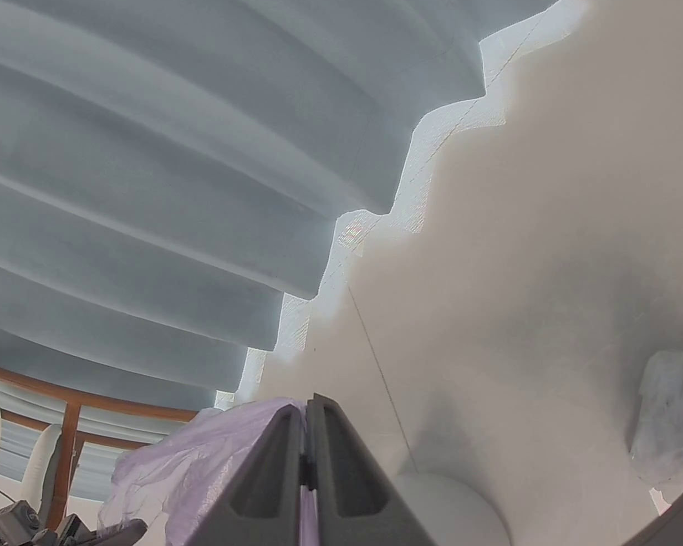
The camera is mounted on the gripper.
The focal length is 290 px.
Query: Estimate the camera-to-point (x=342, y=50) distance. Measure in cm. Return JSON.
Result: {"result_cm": 31.3}
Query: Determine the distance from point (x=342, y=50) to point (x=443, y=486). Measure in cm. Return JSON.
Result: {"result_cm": 51.3}
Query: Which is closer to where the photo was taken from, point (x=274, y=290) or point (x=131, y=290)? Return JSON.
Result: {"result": "point (x=131, y=290)"}
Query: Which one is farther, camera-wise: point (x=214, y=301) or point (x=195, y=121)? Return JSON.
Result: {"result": "point (x=214, y=301)"}
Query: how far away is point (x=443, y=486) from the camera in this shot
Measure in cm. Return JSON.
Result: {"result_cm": 23.9}
